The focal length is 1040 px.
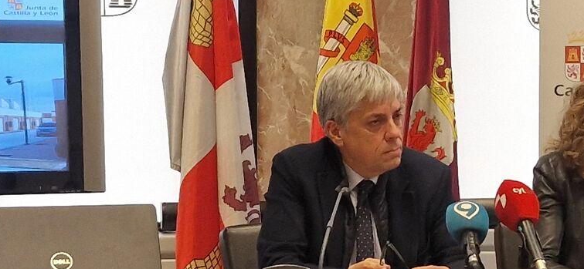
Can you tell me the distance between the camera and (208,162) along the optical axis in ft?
12.3

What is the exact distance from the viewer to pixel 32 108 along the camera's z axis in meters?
2.54

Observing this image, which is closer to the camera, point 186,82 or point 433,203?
point 433,203

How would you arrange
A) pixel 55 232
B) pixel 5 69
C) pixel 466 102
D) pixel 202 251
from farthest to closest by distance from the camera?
pixel 466 102 > pixel 202 251 > pixel 5 69 > pixel 55 232

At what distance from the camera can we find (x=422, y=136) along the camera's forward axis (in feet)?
12.5

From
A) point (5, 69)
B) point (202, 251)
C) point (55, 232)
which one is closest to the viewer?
point (55, 232)

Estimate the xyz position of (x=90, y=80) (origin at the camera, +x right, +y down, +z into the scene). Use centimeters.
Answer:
(-50, -13, 258)

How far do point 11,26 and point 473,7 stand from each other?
2.38 metres

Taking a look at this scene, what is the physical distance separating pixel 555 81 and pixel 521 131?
805 mm

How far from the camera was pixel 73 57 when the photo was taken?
8.44 ft

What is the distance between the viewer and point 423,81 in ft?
12.6

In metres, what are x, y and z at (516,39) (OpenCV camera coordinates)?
(0.95, -0.40, 4.42)

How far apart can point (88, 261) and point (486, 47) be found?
111 inches

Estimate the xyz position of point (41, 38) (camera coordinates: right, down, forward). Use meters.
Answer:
(-0.61, -0.23, 2.55)

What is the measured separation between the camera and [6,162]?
2525 millimetres

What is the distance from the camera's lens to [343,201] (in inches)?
106

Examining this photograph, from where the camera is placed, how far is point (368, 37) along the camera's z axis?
386 cm

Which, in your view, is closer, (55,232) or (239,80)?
(55,232)

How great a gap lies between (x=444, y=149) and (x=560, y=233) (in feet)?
3.45

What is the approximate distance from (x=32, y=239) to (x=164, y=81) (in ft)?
6.40

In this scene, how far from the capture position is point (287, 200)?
8.76 ft

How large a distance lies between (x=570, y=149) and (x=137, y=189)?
6.19 feet
